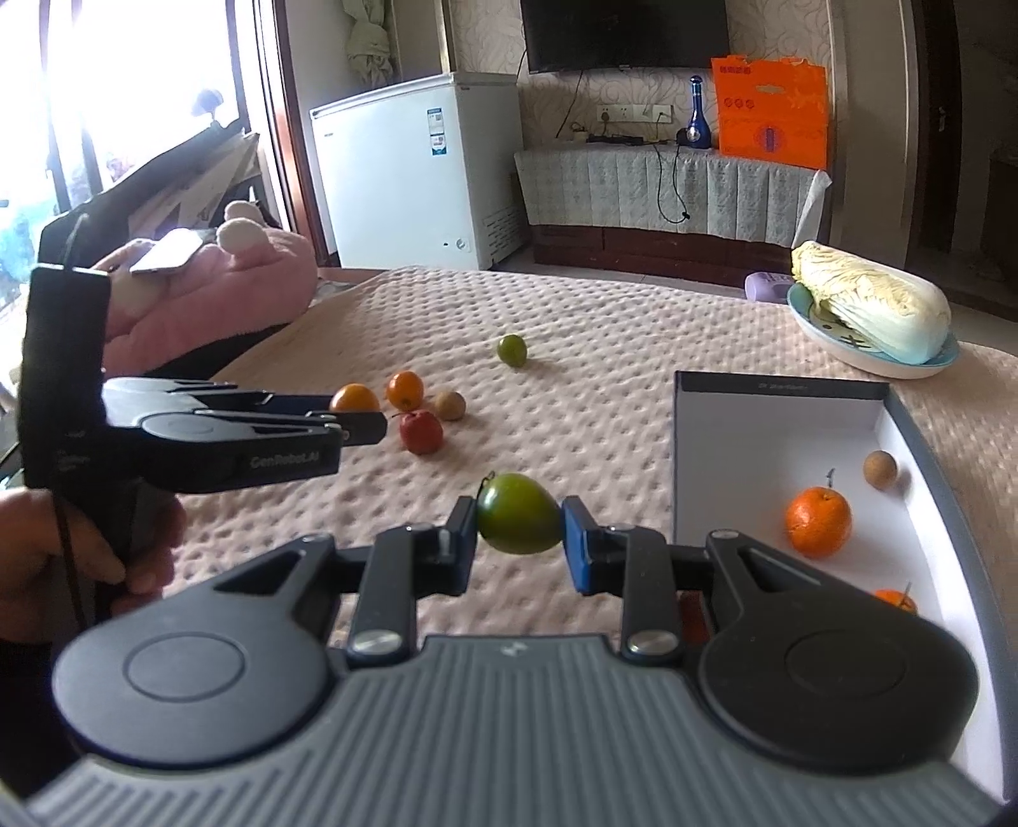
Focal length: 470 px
With the gripper camera view in mind, would the red fruit seen at [422, 434] be wider than 6.8 centimeters? No.
From the viewpoint of the camera, is the green fruit seen at [517, 515] to the right or left of the brown fruit seen at [878, 466]? left
one word, left or right: which side of the brown fruit seen at [878, 466] is the red fruit seen at [422, 434] on in the picture? left
Which side of the orange seen at [818, 518] is the red fruit seen at [422, 434] on in the image, left or right? left
Is the red fruit seen at [422, 434] farther from the camera than the green fruit seen at [517, 515]? Answer farther if so, closer if not. farther
